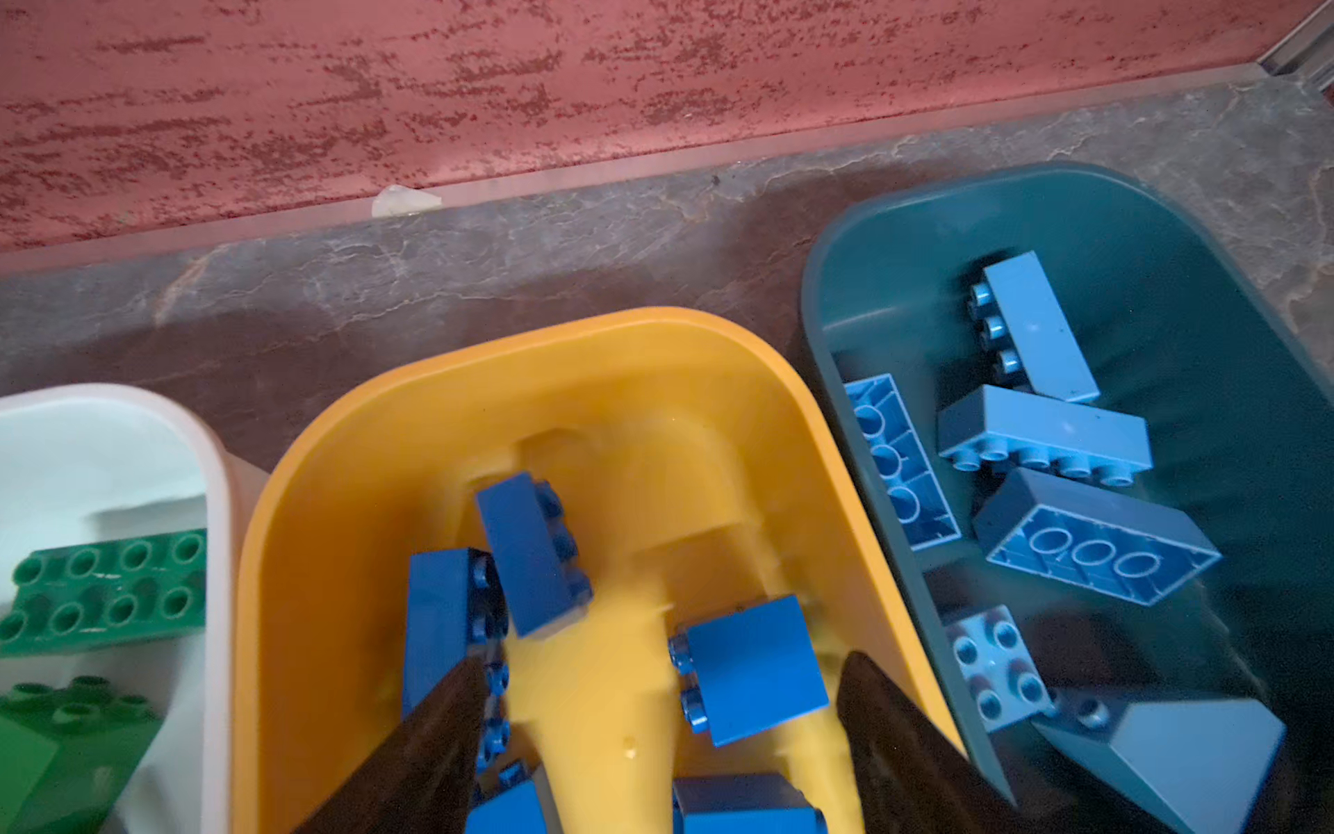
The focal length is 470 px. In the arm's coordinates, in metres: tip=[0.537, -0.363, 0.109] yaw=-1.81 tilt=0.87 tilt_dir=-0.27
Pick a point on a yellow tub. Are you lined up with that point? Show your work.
Yellow tub: pixel (447, 376)
Going straight down, the gripper lands at: (648, 660)
Gap right in the picture ≈ -0.064 m
Gap up in the picture ≈ 0.077 m
Picture right, in the arm's axes = (cos(yaw), sin(yaw)) = (cos(-1.81), sin(-1.81)) = (-0.237, -0.972)
Picture up, in the arm's axes = (-sin(yaw), cos(yaw)) = (0.972, -0.237)
Move = gap right × picture right + gap up × picture up = -0.064 × (-0.237, -0.972) + 0.077 × (0.972, -0.237) = (0.090, 0.044) m
New position = tip + move = (0.537, -0.363) + (0.090, 0.044) = (0.627, -0.319) m
Length of the move = √(0.090² + 0.044²) = 0.100 m
Lined up (within 0.02 m)? 0.100 ≥ 0.02, so no
